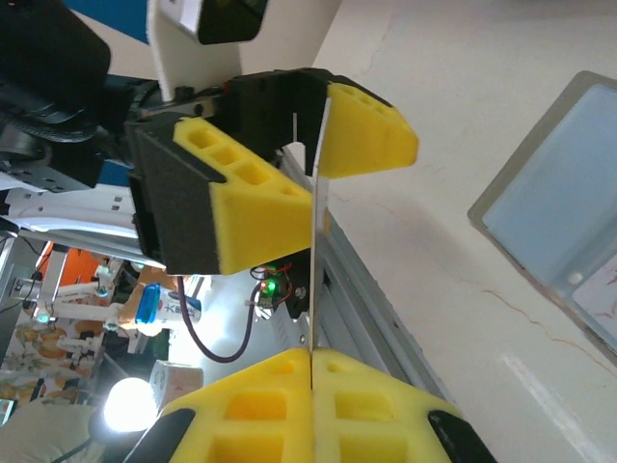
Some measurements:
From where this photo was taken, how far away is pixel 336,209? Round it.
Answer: about 17 inches
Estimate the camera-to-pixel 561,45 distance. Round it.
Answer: about 9 inches
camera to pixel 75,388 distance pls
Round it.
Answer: about 138 inches
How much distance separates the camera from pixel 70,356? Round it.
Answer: about 140 inches
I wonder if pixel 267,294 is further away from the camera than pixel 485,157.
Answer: yes
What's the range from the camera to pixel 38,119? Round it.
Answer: about 8 inches
